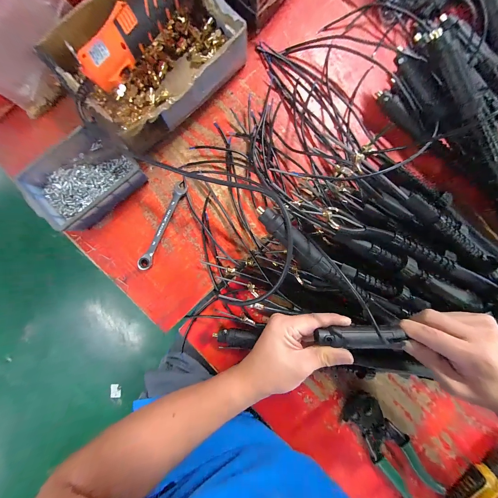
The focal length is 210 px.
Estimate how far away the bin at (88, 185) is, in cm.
32.0
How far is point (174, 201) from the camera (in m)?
0.34
